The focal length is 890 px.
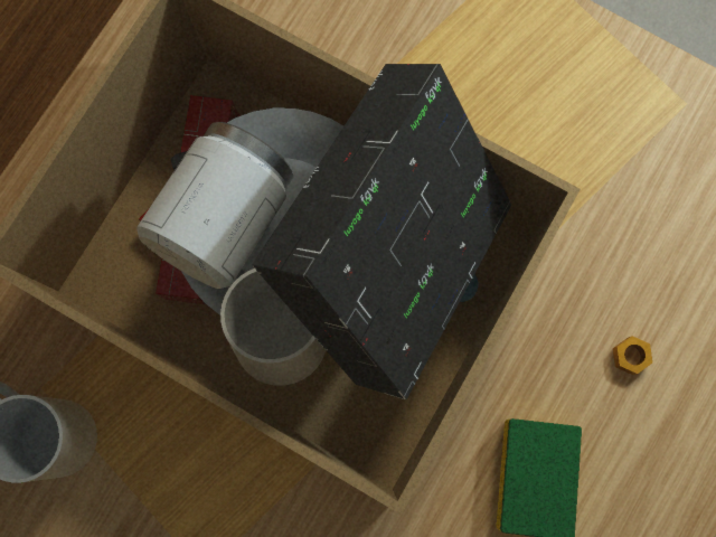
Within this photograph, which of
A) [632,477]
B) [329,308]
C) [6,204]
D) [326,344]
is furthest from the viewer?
[6,204]

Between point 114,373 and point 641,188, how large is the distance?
1.843 ft

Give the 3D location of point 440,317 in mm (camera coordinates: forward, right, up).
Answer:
(734, 67, -40)

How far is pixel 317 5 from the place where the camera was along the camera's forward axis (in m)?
0.955

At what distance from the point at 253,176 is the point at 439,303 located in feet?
0.596

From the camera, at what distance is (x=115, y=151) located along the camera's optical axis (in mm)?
851

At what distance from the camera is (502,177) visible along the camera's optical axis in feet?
2.585

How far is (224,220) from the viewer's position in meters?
0.701

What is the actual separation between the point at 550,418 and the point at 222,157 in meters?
0.411

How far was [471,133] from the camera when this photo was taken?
0.729 metres

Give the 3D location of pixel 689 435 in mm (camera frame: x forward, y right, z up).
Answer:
(866, 321, -162)

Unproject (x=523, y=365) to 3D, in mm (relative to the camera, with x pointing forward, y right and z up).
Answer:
(881, 162, -95)

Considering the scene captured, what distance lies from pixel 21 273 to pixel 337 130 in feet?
1.019

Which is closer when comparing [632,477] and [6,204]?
[632,477]

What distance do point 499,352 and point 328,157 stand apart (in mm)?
313

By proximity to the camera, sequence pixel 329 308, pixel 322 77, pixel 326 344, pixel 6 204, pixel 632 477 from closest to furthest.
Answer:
pixel 329 308, pixel 326 344, pixel 322 77, pixel 632 477, pixel 6 204

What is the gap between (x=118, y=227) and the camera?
0.909 m

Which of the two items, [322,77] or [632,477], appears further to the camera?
[632,477]

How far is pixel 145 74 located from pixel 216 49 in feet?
0.319

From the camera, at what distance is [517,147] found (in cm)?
92.2

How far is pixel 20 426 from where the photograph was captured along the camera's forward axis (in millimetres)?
862

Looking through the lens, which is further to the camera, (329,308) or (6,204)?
(6,204)

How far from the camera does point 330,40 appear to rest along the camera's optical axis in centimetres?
94.7
